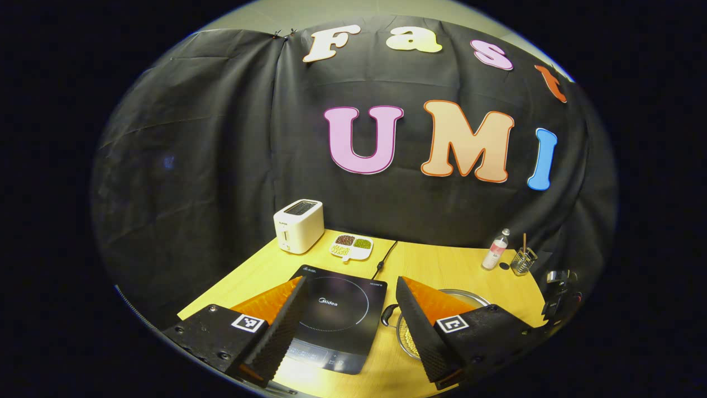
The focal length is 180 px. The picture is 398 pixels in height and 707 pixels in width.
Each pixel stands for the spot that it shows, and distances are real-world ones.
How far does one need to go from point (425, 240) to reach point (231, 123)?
3.073ft

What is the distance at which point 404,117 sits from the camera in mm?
513

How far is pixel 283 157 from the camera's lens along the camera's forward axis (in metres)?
0.688

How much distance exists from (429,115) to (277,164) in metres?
0.629

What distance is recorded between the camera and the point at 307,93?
0.577 meters

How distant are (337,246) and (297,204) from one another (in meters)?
0.232

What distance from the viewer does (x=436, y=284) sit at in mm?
446

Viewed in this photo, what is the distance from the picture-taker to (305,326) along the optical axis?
26.8 centimetres

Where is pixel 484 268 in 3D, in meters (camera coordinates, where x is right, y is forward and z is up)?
(0.480, 0.474, -0.281)

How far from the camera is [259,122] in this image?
624 mm

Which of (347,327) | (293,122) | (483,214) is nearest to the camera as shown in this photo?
(347,327)

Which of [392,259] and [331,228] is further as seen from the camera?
[331,228]

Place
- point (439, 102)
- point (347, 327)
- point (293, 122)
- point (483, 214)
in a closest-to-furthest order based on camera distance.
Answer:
point (347, 327) < point (439, 102) < point (483, 214) < point (293, 122)

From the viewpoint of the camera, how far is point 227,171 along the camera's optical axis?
22.16 inches

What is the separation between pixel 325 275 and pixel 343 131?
0.531 metres

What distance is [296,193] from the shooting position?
0.725m

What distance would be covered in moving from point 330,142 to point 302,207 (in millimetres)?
287

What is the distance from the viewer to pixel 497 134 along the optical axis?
0.418m

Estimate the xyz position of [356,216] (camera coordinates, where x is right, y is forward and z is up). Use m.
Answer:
(0.010, 0.688, -0.077)

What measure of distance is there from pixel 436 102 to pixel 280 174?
68.5 cm

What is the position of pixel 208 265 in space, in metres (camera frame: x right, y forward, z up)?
(-0.586, 0.487, -0.298)

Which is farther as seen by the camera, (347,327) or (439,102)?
(439,102)

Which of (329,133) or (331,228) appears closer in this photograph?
(329,133)
